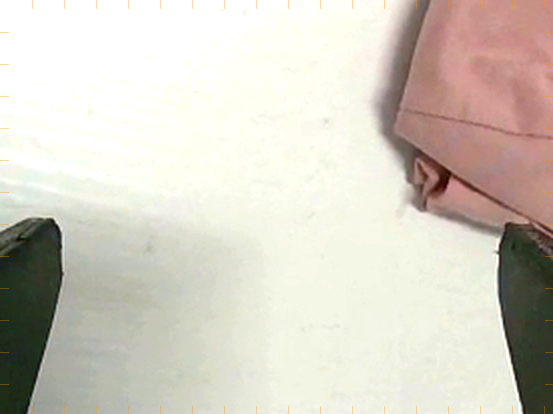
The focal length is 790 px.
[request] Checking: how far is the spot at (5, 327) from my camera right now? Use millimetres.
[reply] about 127 mm
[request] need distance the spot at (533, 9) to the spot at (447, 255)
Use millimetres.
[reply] about 99 mm
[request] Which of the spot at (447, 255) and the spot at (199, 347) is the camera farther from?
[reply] the spot at (447, 255)
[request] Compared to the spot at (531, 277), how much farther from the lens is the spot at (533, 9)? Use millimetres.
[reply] about 142 mm
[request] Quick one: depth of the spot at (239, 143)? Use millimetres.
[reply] about 255 mm
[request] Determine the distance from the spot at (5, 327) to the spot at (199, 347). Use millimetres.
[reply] about 143 mm
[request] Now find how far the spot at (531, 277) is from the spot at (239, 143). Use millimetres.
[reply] about 143 mm
